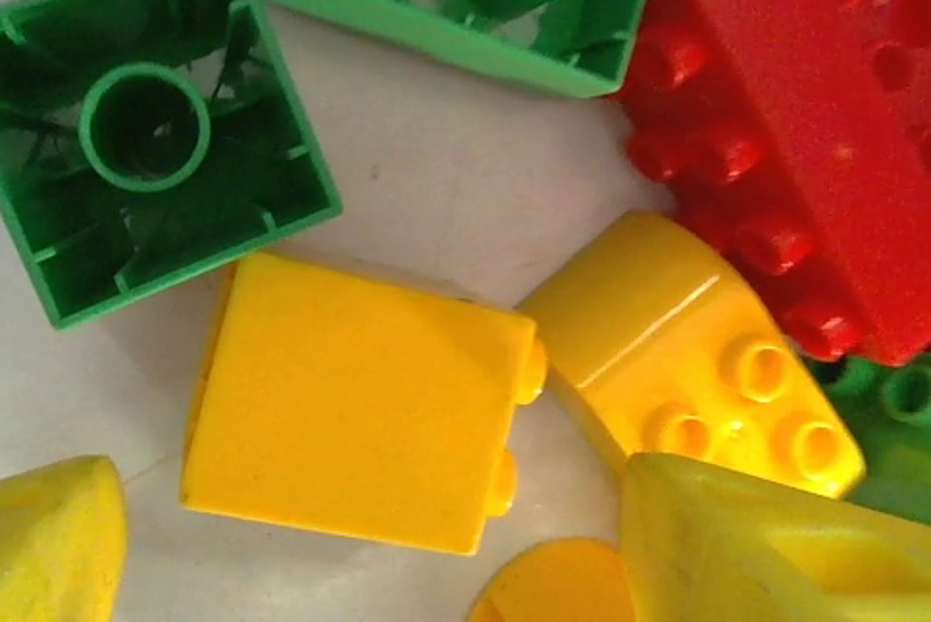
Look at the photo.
Operator: If someone pokes the left side of the green brick seen at column 124, row 99 from the camera's perspective, does it slide farther or closer with respect to the yellow brick seen at column 354, row 397?
A: farther B: closer
Robot: B
Operator: Splitting the image down the middle, would the left piece hold more or less of the green brick seen at column 124, row 99 than the right piece?
A: more B: less
Robot: A
